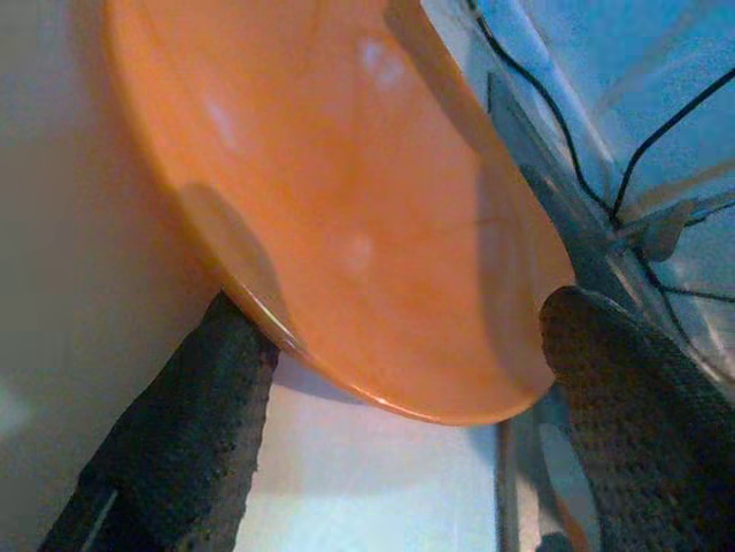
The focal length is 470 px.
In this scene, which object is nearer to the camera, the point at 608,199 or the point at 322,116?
the point at 322,116

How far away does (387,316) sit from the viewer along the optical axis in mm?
131

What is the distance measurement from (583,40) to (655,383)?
0.460 meters

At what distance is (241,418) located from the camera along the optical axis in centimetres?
7.0

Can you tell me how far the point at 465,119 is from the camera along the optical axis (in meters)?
0.240

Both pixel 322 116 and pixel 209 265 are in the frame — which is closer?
pixel 209 265

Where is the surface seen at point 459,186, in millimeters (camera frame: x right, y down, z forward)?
(41, -44, 217)

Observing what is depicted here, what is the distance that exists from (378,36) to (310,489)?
0.600ft

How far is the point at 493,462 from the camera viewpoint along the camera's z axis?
164 mm

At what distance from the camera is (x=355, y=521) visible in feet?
0.356

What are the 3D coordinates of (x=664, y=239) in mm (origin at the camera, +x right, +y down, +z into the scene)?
(301, -43, 477)

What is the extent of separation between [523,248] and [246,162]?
15.3 centimetres

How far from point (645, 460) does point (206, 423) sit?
0.202 ft

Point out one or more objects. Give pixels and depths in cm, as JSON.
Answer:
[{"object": "orange plate", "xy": [346, 207], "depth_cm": 14.4}]

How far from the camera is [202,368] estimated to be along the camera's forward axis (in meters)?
0.067

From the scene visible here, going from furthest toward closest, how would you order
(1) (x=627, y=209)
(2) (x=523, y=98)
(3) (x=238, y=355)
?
(1) (x=627, y=209) > (2) (x=523, y=98) > (3) (x=238, y=355)

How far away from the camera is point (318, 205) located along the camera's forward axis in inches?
5.30

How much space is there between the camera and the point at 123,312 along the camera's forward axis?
0.088 metres
